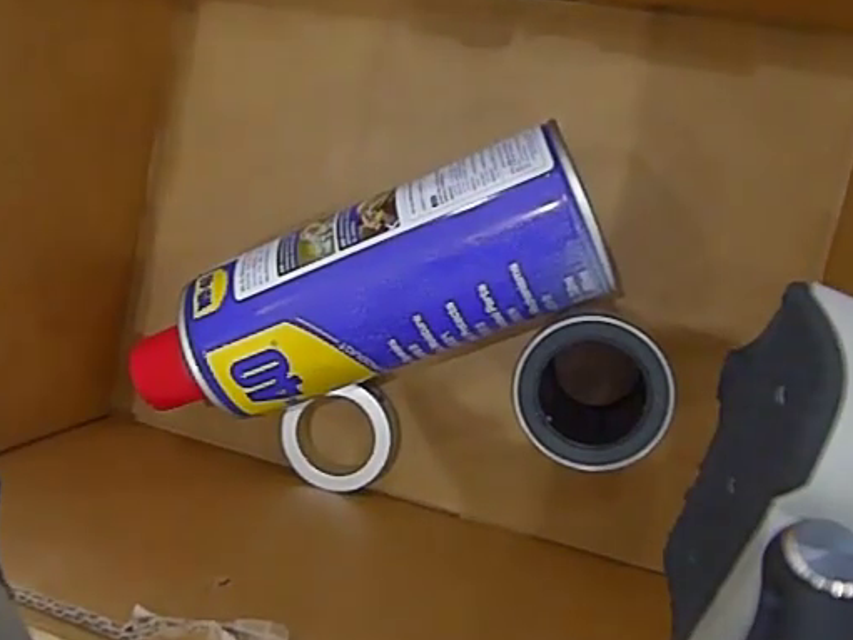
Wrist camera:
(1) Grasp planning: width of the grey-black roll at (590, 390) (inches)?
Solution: Roughly 2.1 in
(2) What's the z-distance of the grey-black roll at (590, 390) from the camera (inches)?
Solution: Roughly 11.1 in
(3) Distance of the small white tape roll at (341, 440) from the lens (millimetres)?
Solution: Roughly 356 mm
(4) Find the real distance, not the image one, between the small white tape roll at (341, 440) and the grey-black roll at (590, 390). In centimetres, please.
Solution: Roughly 12.0 cm
